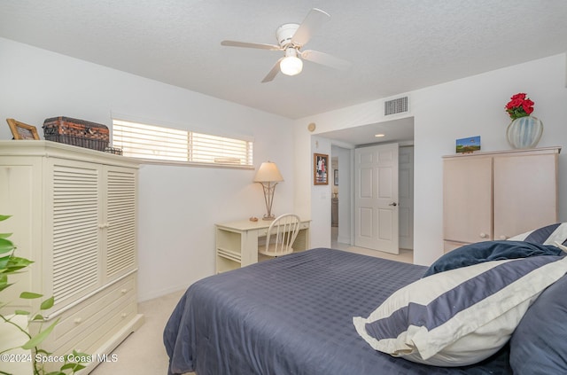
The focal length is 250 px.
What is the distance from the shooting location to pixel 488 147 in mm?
2543

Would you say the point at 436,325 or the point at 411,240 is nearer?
the point at 436,325

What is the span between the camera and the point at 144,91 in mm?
2695

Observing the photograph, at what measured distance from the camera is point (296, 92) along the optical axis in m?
3.07

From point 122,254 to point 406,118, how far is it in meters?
3.32

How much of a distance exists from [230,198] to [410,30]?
8.58 ft

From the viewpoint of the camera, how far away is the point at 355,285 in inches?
55.4

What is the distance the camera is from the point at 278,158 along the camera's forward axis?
160 inches

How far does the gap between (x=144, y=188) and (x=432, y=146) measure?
3.21 meters

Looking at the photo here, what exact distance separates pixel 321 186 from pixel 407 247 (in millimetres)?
2024

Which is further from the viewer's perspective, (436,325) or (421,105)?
(421,105)

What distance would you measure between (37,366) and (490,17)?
3.51 metres

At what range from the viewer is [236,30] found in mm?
1870

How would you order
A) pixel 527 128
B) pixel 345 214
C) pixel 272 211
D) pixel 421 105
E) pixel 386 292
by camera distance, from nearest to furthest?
1. pixel 386 292
2. pixel 527 128
3. pixel 421 105
4. pixel 272 211
5. pixel 345 214

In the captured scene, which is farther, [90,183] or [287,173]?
[287,173]

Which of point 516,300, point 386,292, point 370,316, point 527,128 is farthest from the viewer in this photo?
point 527,128

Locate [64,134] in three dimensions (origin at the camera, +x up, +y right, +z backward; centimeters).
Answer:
(39, -160, -186)

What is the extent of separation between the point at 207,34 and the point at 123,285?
209cm

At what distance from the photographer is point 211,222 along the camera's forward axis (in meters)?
3.23

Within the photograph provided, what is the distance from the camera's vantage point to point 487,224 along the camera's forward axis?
2.15 meters

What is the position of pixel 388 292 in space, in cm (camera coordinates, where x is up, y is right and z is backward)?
(-54, 54, -131)

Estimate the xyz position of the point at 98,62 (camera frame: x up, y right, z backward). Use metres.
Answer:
(1.16, -1.71, -2.36)

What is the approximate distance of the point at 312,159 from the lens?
4.12 metres
